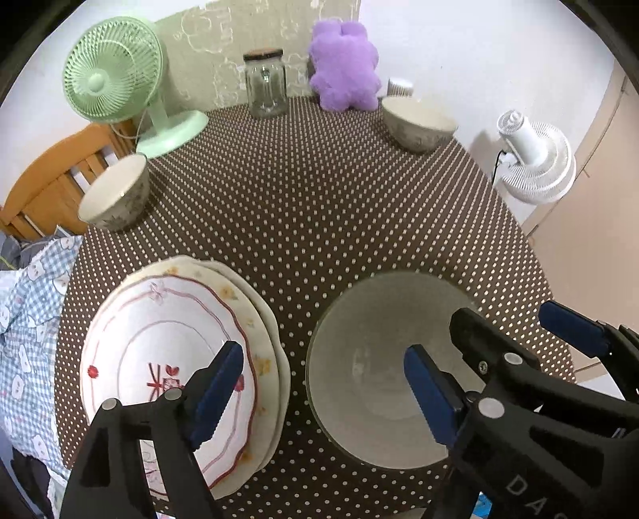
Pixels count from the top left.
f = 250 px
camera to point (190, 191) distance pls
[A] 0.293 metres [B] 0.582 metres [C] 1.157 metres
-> A
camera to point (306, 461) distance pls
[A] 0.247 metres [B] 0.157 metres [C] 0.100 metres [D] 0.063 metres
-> B
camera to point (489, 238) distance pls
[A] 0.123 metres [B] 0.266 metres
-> B
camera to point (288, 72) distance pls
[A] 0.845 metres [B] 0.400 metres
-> B
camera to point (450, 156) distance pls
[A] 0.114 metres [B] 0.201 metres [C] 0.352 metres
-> C
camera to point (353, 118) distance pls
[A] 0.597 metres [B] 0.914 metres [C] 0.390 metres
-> C
